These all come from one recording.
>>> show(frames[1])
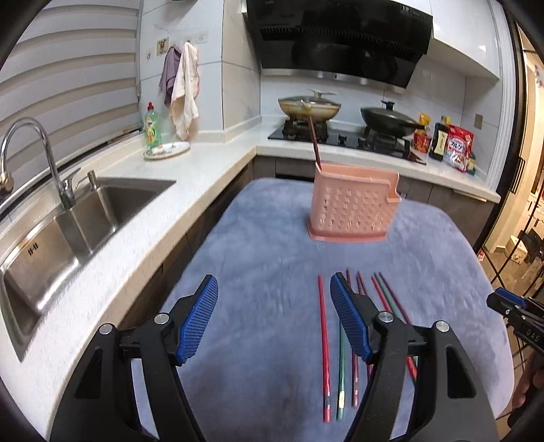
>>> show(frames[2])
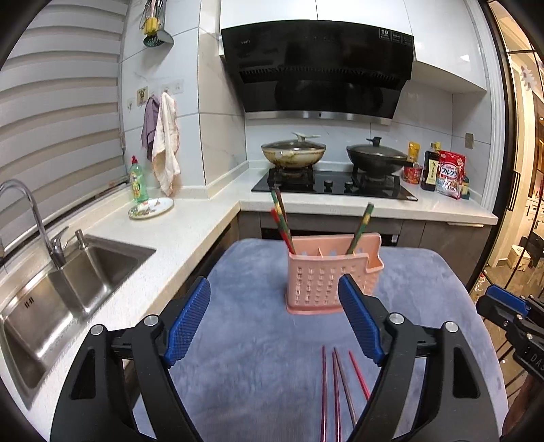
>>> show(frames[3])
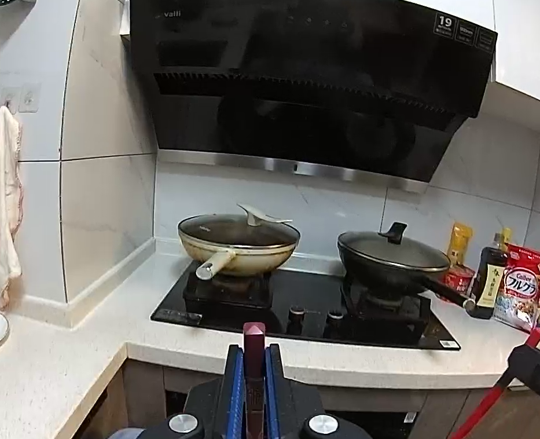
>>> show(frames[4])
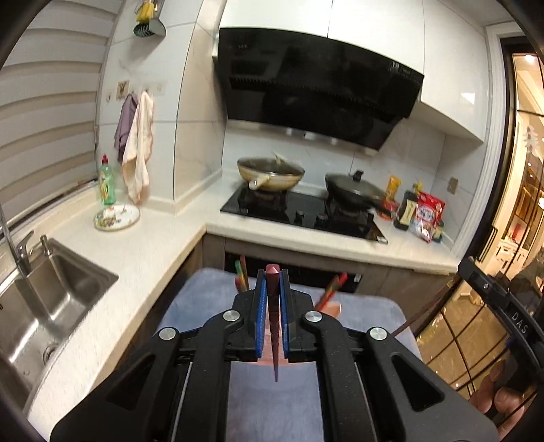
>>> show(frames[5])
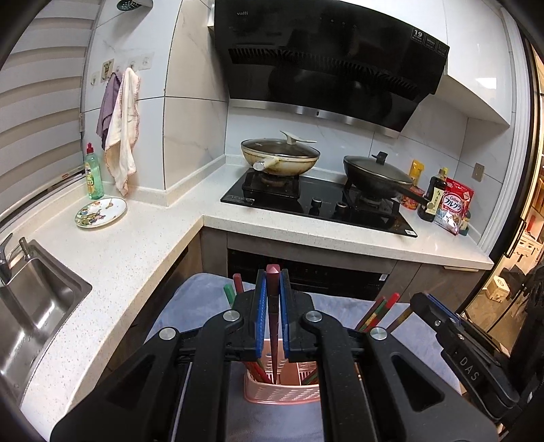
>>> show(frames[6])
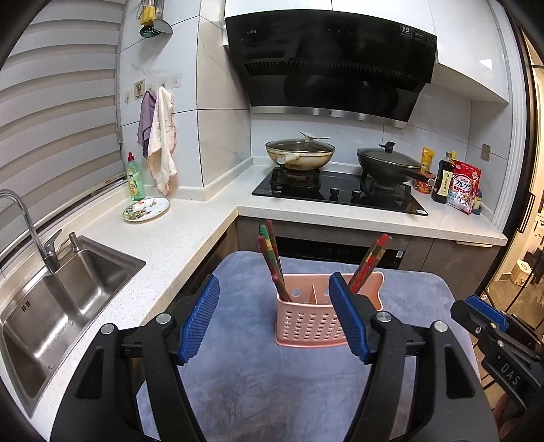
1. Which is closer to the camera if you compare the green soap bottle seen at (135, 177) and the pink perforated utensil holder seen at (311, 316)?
the pink perforated utensil holder
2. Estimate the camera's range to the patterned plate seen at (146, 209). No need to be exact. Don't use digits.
seventy-one centimetres
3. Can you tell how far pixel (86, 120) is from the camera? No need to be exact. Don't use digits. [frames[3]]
sixty-seven centimetres
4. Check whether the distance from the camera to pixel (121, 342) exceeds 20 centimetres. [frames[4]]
yes
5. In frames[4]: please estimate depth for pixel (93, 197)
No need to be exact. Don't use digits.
sixty-nine centimetres
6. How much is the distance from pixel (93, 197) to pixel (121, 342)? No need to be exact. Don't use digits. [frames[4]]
seventy-four centimetres
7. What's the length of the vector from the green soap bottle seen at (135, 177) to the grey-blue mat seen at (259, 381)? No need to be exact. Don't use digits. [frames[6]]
ninety centimetres
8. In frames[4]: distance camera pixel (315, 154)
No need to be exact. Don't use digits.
one hundred eighteen centimetres
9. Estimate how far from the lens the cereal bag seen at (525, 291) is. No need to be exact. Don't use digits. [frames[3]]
eighty-nine centimetres
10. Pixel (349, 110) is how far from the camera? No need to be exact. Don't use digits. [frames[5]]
eighty-five centimetres
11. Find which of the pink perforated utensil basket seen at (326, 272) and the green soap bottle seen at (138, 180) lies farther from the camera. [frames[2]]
the green soap bottle
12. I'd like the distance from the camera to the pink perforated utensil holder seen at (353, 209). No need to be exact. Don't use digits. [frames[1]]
thirty-eight centimetres
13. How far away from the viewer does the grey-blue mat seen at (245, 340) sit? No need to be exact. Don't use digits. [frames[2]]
thirty-three centimetres
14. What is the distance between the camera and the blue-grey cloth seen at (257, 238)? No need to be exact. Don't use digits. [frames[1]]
forty-two centimetres
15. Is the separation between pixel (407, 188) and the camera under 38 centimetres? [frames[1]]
no
